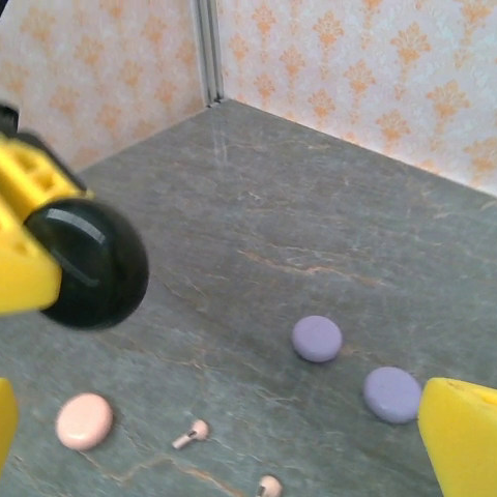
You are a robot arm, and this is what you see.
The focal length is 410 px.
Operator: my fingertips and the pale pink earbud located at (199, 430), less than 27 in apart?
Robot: Yep.
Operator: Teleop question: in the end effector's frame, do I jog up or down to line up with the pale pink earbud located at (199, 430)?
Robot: Down.
